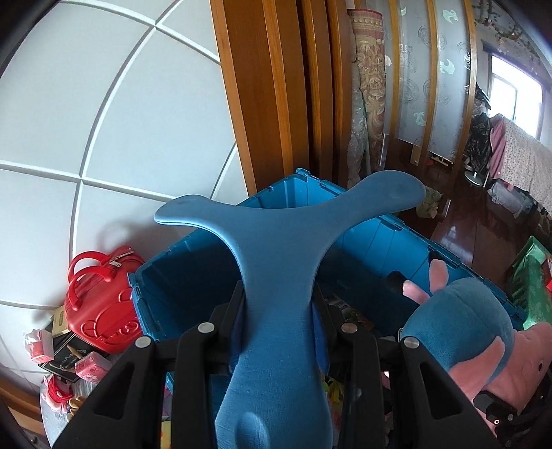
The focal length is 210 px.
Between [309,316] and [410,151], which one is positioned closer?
[309,316]

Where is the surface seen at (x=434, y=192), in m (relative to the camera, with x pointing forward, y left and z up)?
(1.081, -1.029, 0.274)

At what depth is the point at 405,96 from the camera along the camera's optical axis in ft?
2.748

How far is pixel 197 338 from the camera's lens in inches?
2.80

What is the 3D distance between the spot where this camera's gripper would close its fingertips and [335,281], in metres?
0.428

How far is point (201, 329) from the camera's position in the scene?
76mm

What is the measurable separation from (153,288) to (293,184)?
35.5 cm

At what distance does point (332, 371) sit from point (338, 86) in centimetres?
80.4

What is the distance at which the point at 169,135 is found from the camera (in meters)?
0.469

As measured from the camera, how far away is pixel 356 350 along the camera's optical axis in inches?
2.58

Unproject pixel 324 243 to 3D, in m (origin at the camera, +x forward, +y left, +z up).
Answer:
(0.123, -0.028, -0.005)

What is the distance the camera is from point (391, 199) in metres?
0.140

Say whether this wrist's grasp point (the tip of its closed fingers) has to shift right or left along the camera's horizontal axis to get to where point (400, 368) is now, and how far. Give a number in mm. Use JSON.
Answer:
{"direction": "right", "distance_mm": 48}

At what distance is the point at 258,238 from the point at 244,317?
49 millimetres

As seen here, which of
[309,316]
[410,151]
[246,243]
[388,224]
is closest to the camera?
[309,316]

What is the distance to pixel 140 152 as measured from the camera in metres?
0.436

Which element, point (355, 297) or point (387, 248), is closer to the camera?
point (387, 248)

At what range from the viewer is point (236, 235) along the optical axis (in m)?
0.131

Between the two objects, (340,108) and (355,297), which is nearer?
(355,297)

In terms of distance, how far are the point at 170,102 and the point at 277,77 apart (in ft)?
0.946

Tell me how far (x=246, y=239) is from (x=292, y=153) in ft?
1.807

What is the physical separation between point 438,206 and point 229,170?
124.1 cm

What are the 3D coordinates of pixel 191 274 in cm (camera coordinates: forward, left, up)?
(38.7, 16.3, -7.6)

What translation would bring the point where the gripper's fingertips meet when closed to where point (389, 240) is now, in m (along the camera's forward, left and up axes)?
(0.204, -0.200, 0.024)

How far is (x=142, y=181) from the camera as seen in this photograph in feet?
1.568

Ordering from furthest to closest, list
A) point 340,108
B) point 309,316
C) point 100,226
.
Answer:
point 340,108 → point 100,226 → point 309,316

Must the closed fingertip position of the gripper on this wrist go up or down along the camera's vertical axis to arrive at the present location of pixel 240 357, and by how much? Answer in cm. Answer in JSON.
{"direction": "down", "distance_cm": 2.1}
